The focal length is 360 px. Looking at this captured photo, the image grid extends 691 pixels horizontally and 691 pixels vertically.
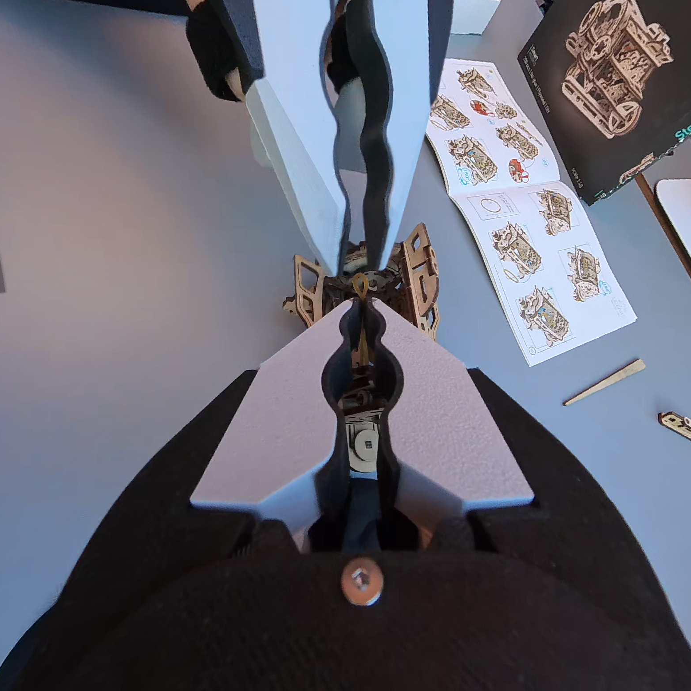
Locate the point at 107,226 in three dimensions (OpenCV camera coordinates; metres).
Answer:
(-0.130, -0.066, 0.204)

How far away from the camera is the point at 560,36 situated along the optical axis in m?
0.327

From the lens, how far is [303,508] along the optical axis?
7.1cm

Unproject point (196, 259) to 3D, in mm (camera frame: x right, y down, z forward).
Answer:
(-85, -50, 212)

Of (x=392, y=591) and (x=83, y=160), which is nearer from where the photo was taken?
(x=392, y=591)

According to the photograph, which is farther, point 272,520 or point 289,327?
point 289,327

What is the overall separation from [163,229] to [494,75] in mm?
368

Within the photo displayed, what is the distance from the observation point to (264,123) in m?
0.112

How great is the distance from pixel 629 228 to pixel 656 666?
42.5 cm

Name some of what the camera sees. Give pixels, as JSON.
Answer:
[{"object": "rubber band", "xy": [360, 287]}]

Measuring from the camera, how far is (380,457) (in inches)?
3.24

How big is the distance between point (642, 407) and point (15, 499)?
0.399m

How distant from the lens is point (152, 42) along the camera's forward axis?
24.7cm

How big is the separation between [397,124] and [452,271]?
153mm

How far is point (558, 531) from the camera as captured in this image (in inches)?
2.31

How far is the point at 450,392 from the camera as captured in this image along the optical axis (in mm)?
87

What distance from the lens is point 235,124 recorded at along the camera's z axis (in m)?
0.247

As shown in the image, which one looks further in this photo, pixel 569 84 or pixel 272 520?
pixel 569 84
